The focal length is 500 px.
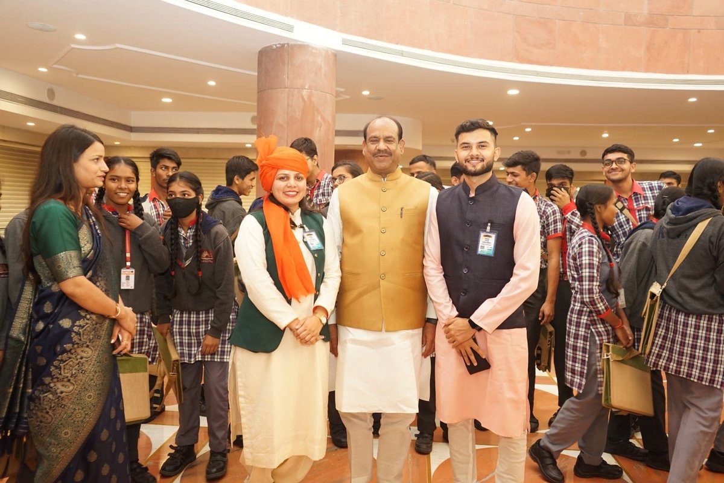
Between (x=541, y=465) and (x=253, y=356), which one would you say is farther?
(x=541, y=465)

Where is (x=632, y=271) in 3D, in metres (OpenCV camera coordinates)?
(1.47, 0.16, 2.72)

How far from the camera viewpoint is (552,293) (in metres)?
3.25

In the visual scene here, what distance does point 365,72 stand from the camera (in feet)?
23.4

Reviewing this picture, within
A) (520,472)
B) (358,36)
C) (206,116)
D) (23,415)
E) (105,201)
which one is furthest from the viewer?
(206,116)

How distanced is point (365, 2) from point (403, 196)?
4.57m

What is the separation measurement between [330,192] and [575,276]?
1883 mm

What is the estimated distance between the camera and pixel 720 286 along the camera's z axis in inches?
90.2

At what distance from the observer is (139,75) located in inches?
314

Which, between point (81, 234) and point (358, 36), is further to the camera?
point (358, 36)

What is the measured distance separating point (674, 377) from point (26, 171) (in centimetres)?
1240

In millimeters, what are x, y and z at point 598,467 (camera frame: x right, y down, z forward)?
(1317, 1253, 2781)

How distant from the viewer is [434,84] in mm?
7723

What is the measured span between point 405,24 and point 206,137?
6202 millimetres

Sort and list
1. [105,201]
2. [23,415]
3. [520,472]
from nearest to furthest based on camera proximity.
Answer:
[23,415] → [520,472] → [105,201]

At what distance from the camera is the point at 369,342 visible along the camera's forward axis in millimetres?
2299

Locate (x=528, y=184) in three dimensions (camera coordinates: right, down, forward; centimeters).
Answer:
(114, -39, 343)

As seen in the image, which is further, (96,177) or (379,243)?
(379,243)

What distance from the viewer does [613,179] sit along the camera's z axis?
3.56m

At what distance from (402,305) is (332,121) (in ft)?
13.8

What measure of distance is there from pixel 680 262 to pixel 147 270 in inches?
106

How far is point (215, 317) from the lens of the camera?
107 inches

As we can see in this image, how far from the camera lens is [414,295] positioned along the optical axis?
2.31 meters
